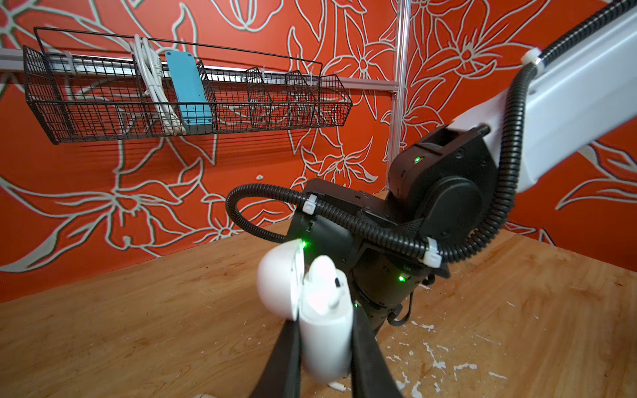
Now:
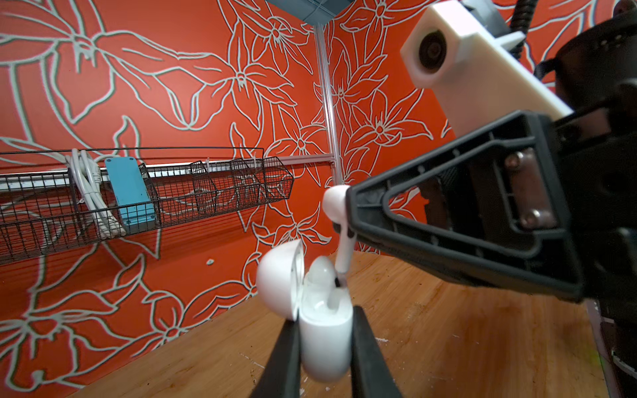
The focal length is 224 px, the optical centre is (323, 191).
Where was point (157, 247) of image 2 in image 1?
[213, 154]
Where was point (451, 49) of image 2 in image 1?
out of view
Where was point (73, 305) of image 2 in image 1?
[147, 191]
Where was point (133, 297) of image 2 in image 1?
[194, 195]
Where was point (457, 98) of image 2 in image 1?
moved
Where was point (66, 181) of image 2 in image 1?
[132, 72]
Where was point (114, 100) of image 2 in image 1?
out of view
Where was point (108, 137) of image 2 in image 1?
[167, 27]
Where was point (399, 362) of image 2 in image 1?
[440, 311]
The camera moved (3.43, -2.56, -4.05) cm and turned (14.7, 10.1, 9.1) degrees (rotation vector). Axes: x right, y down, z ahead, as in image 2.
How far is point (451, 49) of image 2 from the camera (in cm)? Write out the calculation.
In image 1: out of view, so can't triangulate
Depth: about 11.4 cm
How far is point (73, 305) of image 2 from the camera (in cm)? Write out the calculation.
In image 1: (147, 191)
Lens distortion: small, but non-square pixels can throw off triangulation
Depth: about 46.0 cm
